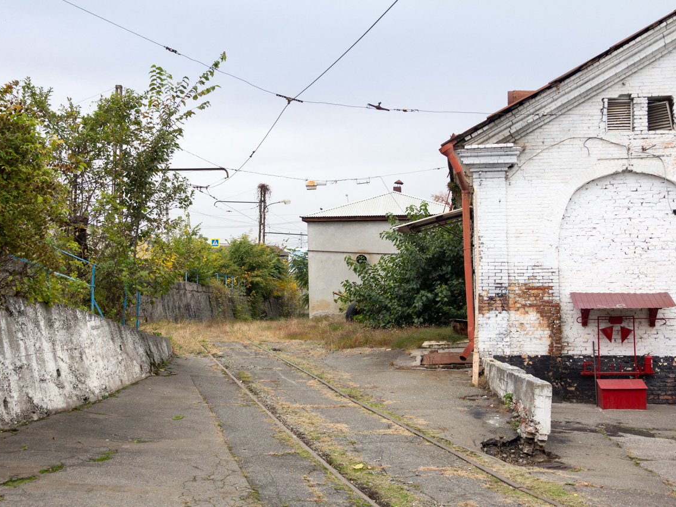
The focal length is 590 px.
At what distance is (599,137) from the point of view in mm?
10382

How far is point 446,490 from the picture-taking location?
533 centimetres

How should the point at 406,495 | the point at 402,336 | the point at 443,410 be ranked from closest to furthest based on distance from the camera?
the point at 406,495
the point at 443,410
the point at 402,336

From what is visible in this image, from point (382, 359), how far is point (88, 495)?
33.7 feet

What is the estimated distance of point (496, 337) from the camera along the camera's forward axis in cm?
1040

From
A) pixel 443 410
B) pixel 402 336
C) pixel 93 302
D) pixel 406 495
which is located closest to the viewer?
pixel 406 495

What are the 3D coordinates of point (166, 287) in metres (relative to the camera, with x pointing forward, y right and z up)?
(12.48, -3.65, -0.72)

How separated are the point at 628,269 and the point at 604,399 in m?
2.30

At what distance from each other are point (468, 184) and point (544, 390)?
17.3 feet

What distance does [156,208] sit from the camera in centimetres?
1255

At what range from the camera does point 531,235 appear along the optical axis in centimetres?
1041

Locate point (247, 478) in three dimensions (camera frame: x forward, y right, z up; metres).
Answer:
(5.53, -0.85, -2.12)

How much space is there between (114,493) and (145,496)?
25cm

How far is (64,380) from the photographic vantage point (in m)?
8.06

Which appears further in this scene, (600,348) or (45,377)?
(600,348)

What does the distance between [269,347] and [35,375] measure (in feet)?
36.8

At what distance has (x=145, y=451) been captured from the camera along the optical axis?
20.5 ft

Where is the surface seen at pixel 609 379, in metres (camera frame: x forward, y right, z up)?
(10.09, 4.63, -2.15)

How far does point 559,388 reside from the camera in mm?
10213

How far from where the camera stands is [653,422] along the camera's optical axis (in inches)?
338

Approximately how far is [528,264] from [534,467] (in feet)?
15.6

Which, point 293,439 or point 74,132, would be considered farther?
point 74,132

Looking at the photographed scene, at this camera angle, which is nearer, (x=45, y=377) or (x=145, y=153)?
(x=45, y=377)
